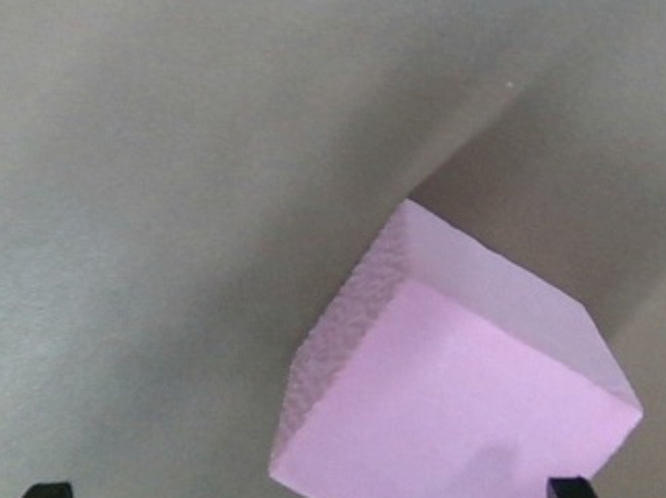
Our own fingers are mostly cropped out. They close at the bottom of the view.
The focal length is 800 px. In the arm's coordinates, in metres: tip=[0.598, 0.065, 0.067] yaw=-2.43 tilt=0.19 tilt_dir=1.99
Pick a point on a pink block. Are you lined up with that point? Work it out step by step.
Pink block: pixel (451, 383)
Where the gripper would land: (322, 445)
Error right in the image: about 0.029 m
Error up in the image: about 0.015 m
Image right, in the arm's axes = (cos(yaw), sin(yaw)) = (cos(-2.43), sin(-2.43)) = (-0.757, -0.653)
Image up, in the arm's axes = (-sin(yaw), cos(yaw)) = (0.653, -0.757)
Move = error right * image right + error up * image up = 0.029 * (-0.757, -0.653) + 0.015 * (0.653, -0.757) = (-0.012, -0.030) m
Target = tip + move = (0.598, 0.065) + (-0.012, -0.030) = (0.586, 0.035) m
Length of the move = sqrt((-0.012)^2 + (-0.030)^2) = 0.032 m
Lined up (within 0.02 m)? 0.032 >= 0.02, so no
